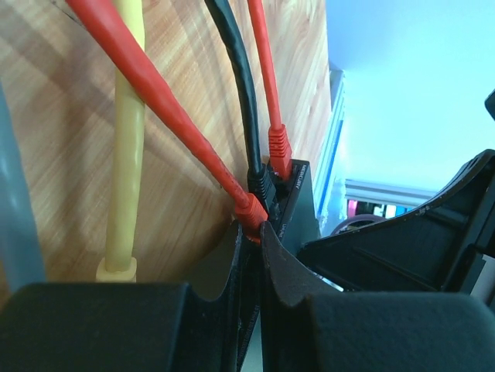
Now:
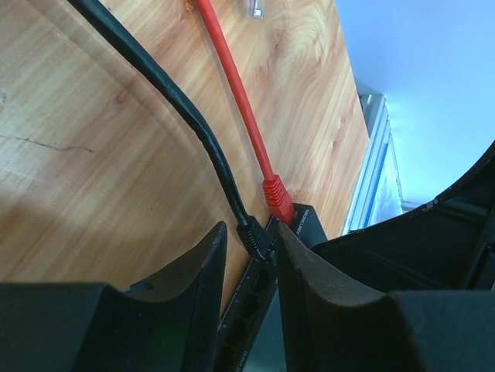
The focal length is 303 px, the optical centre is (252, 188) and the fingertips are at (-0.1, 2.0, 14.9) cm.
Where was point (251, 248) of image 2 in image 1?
[261, 198]
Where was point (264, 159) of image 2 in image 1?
[275, 104]
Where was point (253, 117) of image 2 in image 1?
[270, 56]
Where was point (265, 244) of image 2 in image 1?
[271, 195]
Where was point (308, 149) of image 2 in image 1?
[294, 108]
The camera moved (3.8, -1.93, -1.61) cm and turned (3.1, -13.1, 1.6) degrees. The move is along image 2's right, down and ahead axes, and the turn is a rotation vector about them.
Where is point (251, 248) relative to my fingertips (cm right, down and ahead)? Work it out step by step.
Match in image 1: (261, 198)
Lens distortion: small
Corrected for the turn = (261, 198) rotated by (-3.1, 13.1, -1.6) degrees = (333, 214)
Parallax in x = 333 - 251 = 82 px
Pixels from centre = 333 - 252 = 81 px
Depth = (focal length · move right - pixels from centre · move ahead) / parallax = (303 · 3.8 - 81 · (-1.61)) / 82 = (1151.4 - (-130.41)) / 82 = 1281.81 / 82 = 15.6 cm
Right of the camera = (x - centre x) · depth / focal length = (251 - 252) · 15.6 / 303 = -0.1 cm
Down from the camera = (y - centre y) · depth / focal length = (248 - 188) · 15.6 / 303 = 3.1 cm
From the fingertips = (right, down, depth) - fingertips = (-0.1, 3.1, 15.6) - (-0.1, 2.0, 14.9) = (0.0, 1.1, 0.7) cm
If I closed now, would that point be between the fingertips? maybe
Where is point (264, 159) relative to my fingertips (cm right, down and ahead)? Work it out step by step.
Match in image 1: (275, 104)
Lens distortion: small
Corrected for the turn = (275, 104) rotated by (-3.1, 13.1, -1.6) degrees = (344, 117)
Parallax in x = 344 - 264 = 80 px
Pixels from centre = 344 - 252 = 92 px
Depth = (focal length · move right - pixels from centre · move ahead) / parallax = (303 · 3.8 - 92 · (-1.61)) / 80 = (1151.4 - (-148.12)) / 80 = 1299.52 / 80 = 16.2 cm
Right of the camera = (x - centre x) · depth / focal length = (264 - 252) · 16.2 / 303 = 0.6 cm
Down from the camera = (y - centre y) · depth / focal length = (159 - 188) · 16.2 / 303 = -1.6 cm
From the fingertips = (right, down, depth) - fingertips = (0.6, -1.6, 16.2) - (-0.1, 2.0, 14.9) = (0.7, -3.6, 1.3) cm
If I closed now, would that point be between the fingertips? no
